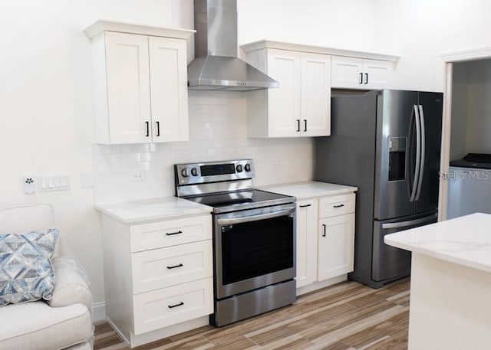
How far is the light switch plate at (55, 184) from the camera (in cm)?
320.1
